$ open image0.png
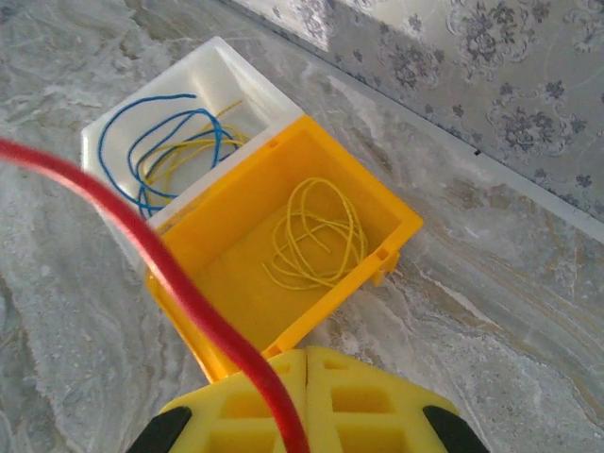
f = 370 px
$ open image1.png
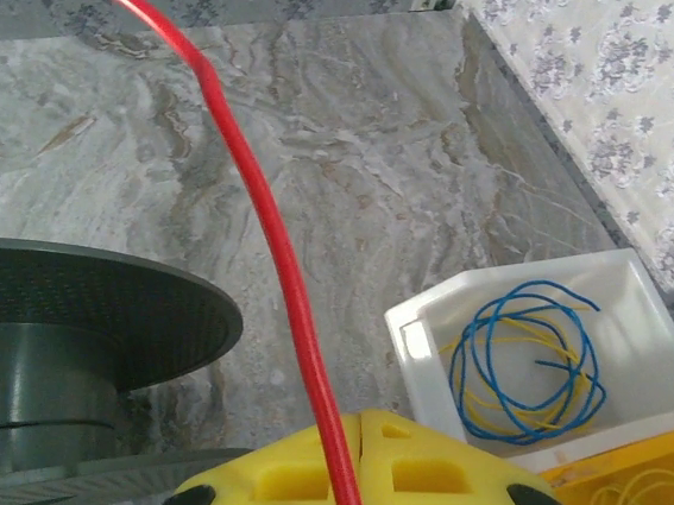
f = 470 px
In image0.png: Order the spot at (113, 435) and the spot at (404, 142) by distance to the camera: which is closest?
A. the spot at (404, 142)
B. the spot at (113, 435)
B
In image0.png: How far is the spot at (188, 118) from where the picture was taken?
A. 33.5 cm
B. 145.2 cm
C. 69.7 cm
A
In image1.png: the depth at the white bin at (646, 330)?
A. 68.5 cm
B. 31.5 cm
B
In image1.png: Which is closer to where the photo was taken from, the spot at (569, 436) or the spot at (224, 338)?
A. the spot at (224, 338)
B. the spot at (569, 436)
A
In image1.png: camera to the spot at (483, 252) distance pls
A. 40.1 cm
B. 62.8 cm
A
